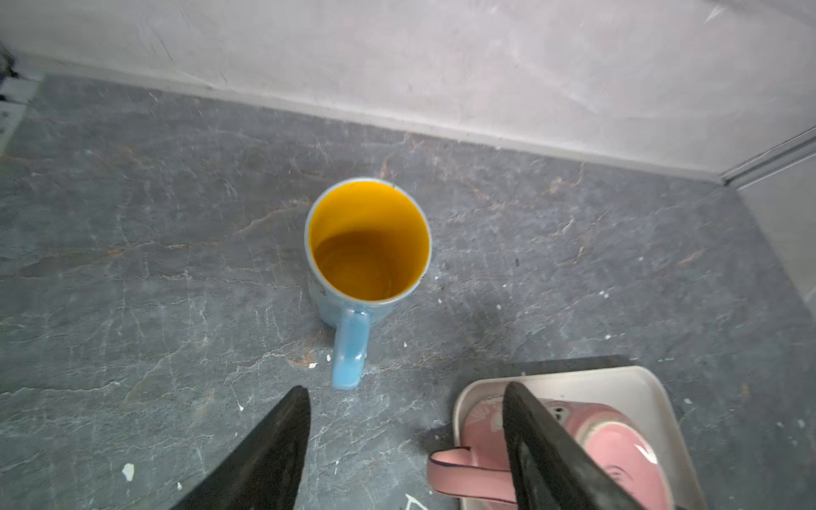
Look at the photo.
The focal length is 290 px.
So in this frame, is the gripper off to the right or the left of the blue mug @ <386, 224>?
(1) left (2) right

(2) right

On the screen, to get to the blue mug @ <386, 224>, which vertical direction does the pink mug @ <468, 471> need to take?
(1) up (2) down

(1) up

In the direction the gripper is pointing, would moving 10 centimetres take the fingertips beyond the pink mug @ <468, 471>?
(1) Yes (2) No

(1) Yes

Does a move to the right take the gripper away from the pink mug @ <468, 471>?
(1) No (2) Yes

(1) No

